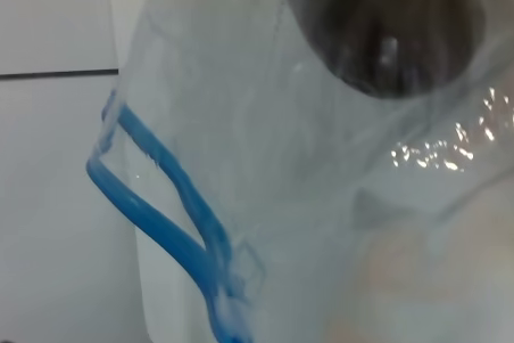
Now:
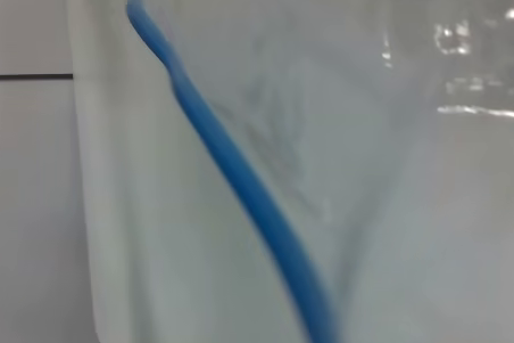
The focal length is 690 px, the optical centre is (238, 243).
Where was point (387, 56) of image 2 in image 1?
moved
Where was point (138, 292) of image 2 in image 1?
[190, 289]
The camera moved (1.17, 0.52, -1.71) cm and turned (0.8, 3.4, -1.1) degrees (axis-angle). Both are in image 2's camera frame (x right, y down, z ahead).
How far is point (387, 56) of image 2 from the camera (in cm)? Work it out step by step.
In image 1: it moved, so can't triangulate
Estimated depth ≈ 27.1 cm
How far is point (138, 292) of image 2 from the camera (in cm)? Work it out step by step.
In image 1: (190, 289)
Lens distortion: small
Corrected for the turn = (190, 289) rotated by (-0.8, -3.4, 1.1) degrees = (148, 298)
Parallax in x = 148 - 138 = 10 px
Pixels from centre = 148 - 238 = -90 px
Depth = (focal length · move right - pixels from centre · move ahead) / parallax = (690 · 1.17 - (-90) · (-1.71)) / 10 = (807.3 - 153.9) / 10 = 653.4 / 10 = 65.3 cm
